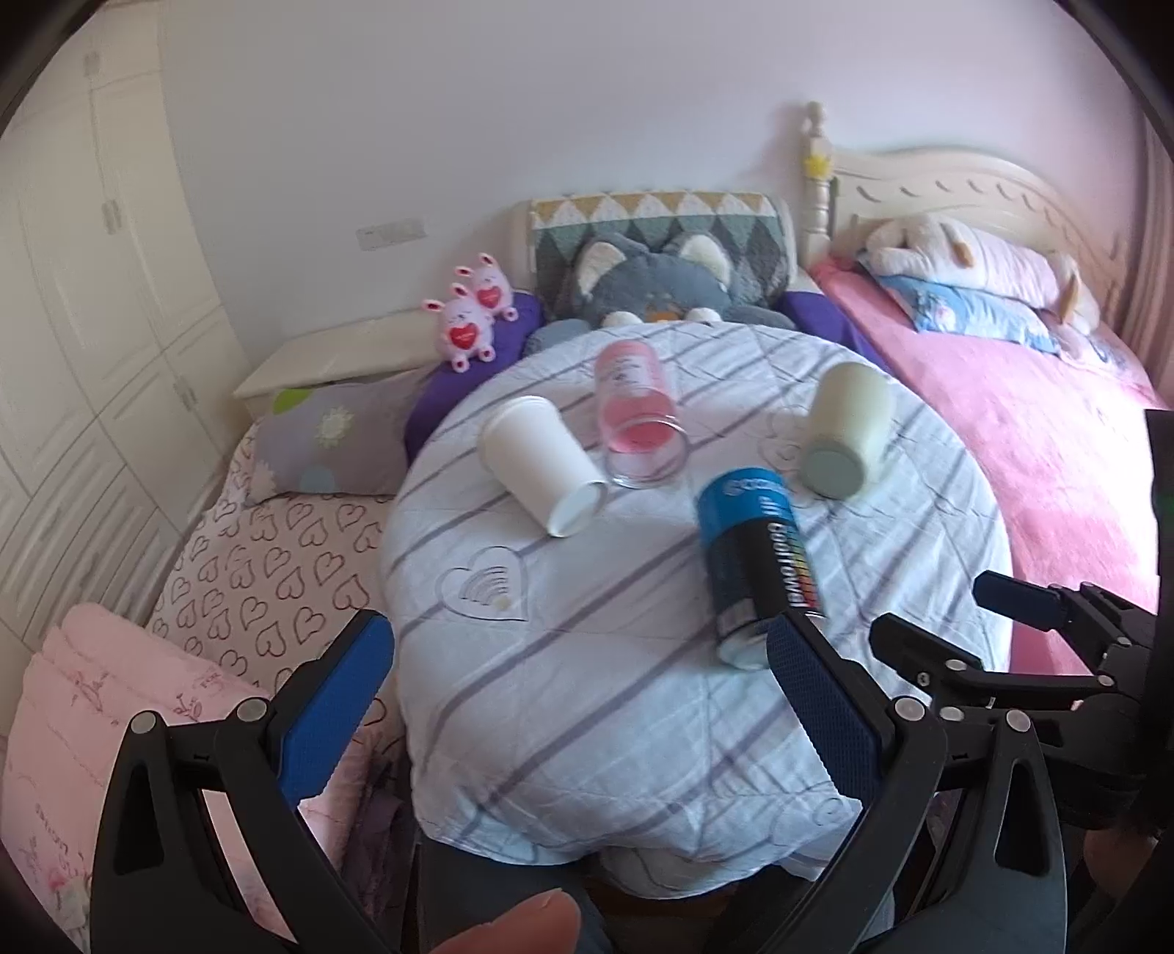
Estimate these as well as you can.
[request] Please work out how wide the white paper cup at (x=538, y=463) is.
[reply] 0.063m
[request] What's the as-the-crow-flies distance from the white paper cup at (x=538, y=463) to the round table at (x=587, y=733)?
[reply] 0.178m
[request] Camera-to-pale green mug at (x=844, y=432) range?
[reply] 0.289m
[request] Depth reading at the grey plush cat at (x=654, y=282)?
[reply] 0.939m
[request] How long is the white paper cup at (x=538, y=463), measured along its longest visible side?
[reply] 0.112m
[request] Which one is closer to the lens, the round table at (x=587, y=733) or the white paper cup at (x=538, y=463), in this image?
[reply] The round table
